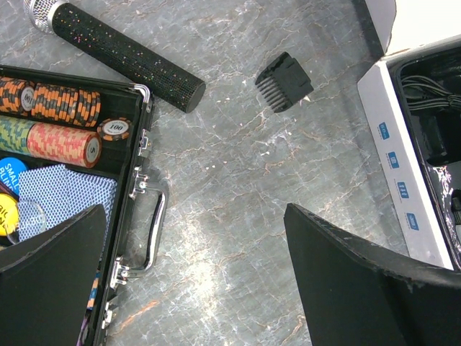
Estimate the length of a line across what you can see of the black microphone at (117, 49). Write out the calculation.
True size ≈ 3.8 cm
Edge pixels: (108, 66), (125, 35)
Size in pixels = sqrt((125 - 108)^2 + (66 - 35)^2) = 35 px
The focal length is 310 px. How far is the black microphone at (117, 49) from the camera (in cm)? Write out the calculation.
Depth = focal length * true size / size in pixels = 310 * 3.8 / 35 = 33.7 cm
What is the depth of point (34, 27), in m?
0.356
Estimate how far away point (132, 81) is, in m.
0.347
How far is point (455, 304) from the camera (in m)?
0.052
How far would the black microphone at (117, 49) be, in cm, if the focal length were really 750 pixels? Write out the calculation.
Depth = focal length * true size / size in pixels = 750 * 3.8 / 35 = 81.4 cm
